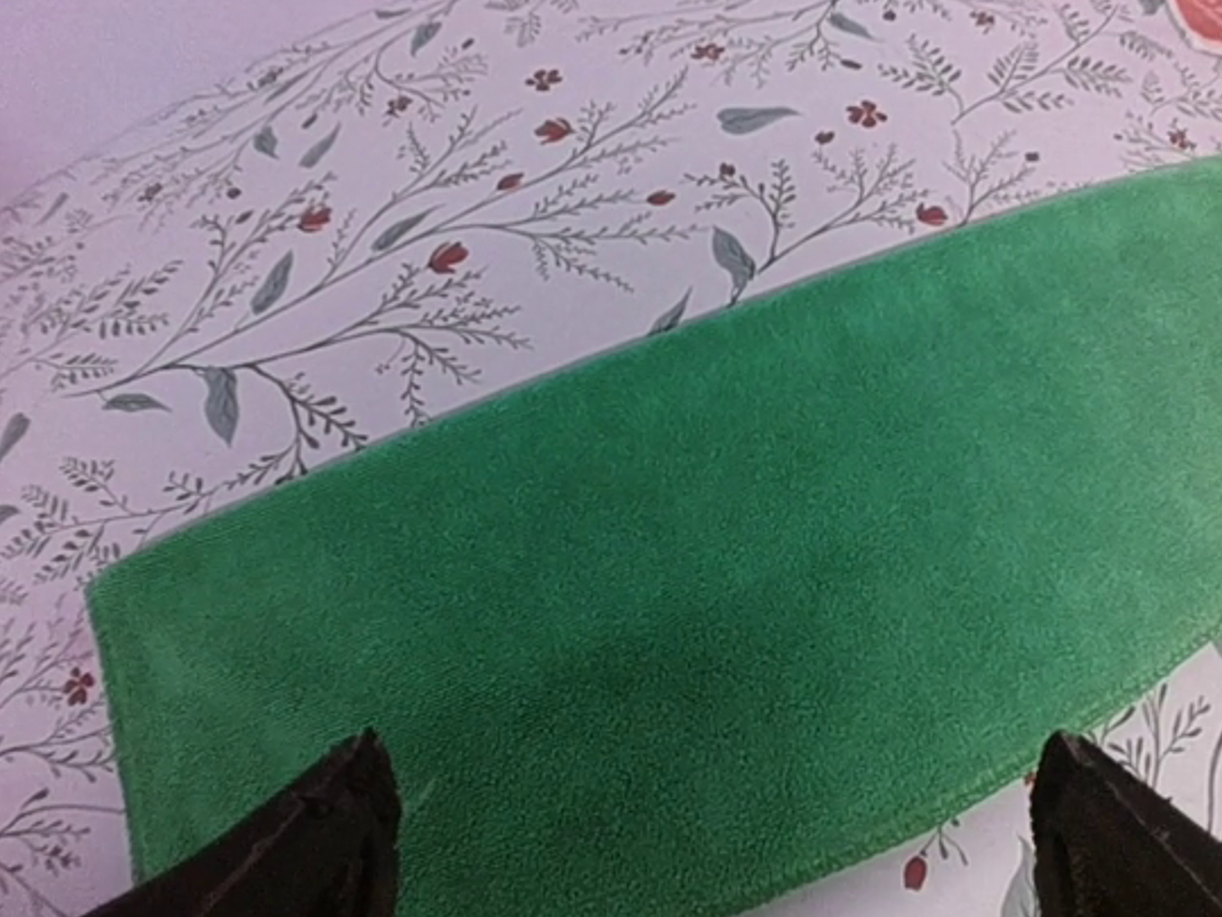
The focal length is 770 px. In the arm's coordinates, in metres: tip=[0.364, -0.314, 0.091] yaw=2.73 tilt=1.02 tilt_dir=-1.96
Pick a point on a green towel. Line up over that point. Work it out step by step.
Green towel: pixel (716, 607)
Spot straight below the gripper: (728, 812)
Offset right in the picture ≈ -0.002 m
Offset up in the picture ≈ 0.050 m
Picture right, in the arm's axes = (cos(yaw), sin(yaw)) = (cos(2.73), sin(2.73)) = (-0.916, 0.400)
Picture up, in the arm's axes = (-sin(yaw), cos(yaw)) = (-0.400, -0.916)
Move = offset right × picture right + offset up × picture up = -0.002 × (-0.916, 0.400) + 0.050 × (-0.400, -0.916) = (-0.018, -0.047) m
Target = tip + move = (0.364, -0.314) + (-0.018, -0.047) = (0.346, -0.361) m
Distance to move = √((-0.018)² + (-0.047)²) = 0.050 m
Lined up to begin with (within 0.02 m)? 0.050 ≥ 0.02, so no
